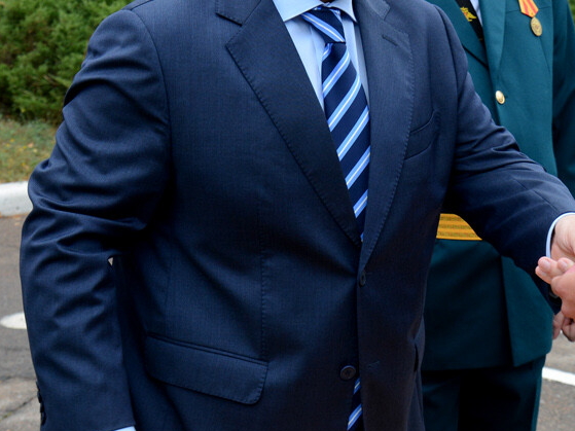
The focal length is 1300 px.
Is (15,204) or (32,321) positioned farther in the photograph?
(15,204)

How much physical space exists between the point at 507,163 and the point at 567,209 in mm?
164

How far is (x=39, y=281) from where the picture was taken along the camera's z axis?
7.35ft

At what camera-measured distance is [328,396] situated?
2364 mm

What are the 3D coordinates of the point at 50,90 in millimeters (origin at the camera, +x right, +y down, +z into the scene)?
(-1987, -1066, 11202)

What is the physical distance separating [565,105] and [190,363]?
1620mm

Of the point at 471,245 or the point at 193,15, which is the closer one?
the point at 193,15

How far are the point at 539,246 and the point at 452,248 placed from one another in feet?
1.91

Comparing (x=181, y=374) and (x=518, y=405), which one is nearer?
(x=181, y=374)

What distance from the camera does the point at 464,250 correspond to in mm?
3201

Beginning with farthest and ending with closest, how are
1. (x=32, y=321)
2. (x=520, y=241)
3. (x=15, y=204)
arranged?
(x=15, y=204)
(x=520, y=241)
(x=32, y=321)

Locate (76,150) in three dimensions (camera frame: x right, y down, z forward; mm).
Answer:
(-362, -113, 2293)

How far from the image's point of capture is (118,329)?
2.31m

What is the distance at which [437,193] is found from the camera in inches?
102

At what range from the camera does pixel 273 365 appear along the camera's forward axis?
2316 millimetres

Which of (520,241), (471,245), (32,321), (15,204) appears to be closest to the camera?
(32,321)

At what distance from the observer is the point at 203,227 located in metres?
2.34

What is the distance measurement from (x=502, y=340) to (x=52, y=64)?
28.2 feet

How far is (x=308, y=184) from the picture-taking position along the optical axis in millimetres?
2340

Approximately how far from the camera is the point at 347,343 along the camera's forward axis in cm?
237

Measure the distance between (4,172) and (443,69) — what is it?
738 cm

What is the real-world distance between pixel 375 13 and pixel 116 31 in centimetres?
55

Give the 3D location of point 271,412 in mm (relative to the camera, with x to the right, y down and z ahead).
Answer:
(-27, 348, 2322)
